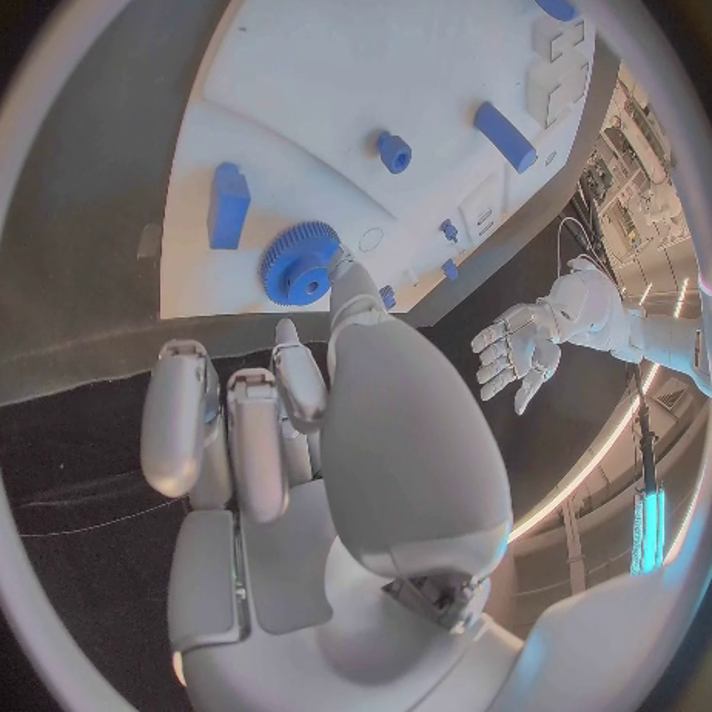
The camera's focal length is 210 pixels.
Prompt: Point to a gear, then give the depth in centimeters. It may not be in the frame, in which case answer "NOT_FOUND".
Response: (301, 264), 12 cm

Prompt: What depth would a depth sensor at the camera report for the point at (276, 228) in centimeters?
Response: Roughly 11 cm from the viewpoint.

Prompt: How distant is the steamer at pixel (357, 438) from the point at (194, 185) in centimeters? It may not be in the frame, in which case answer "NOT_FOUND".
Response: NOT_FOUND

